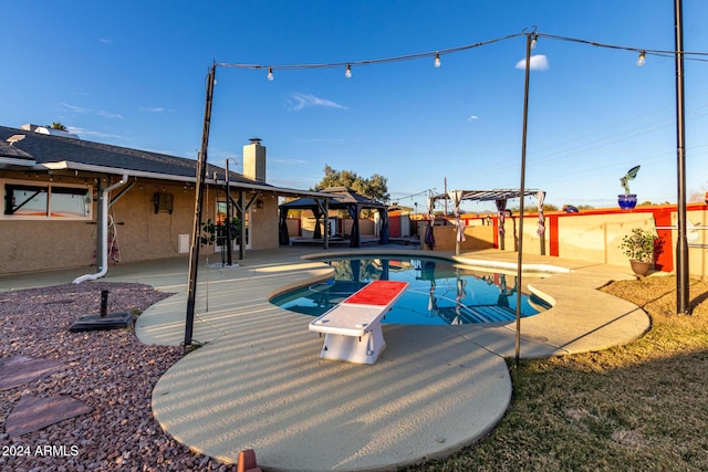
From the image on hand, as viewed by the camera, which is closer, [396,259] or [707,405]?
[707,405]

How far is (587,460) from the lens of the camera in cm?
174

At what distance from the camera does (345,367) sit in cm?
284

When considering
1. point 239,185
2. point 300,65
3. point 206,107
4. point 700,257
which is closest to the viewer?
point 206,107

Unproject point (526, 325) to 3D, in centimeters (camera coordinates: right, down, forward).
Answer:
(209, 109, 407)

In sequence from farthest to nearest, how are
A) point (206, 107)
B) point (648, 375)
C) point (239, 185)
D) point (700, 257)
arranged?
point (239, 185) > point (700, 257) > point (206, 107) > point (648, 375)

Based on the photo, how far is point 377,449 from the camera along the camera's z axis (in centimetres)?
178

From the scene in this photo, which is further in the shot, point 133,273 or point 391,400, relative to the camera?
point 133,273

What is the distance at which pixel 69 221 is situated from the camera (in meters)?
8.47

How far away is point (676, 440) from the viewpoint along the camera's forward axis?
1.91 metres

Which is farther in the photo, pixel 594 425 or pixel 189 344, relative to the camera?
pixel 189 344

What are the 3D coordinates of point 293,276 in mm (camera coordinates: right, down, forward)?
(-1371, 931, 7613)

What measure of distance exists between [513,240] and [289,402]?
45.7 ft

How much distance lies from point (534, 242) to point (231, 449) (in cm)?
1381

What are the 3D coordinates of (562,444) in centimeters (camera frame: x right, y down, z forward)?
(116, 116, 186)

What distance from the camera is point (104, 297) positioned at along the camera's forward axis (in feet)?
13.5

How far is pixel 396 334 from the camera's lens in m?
3.75

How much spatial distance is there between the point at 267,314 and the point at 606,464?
364 centimetres

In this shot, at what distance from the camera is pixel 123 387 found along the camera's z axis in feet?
8.12

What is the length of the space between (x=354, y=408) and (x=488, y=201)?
49.0 feet

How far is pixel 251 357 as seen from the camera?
2.99m

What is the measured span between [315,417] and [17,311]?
4925 mm

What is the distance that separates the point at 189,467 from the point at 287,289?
5061 millimetres
